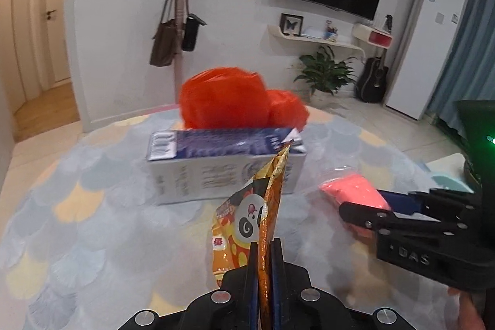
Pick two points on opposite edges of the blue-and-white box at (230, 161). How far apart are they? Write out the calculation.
Physical size ≈ 12.9 cm
Edge pixels: (149, 168), (305, 155)
Size in pixels = sqrt((305 - 149)^2 + (168 - 155)^2) = 157 px
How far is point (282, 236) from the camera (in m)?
0.211
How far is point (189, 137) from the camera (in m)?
0.192
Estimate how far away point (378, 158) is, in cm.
31.5
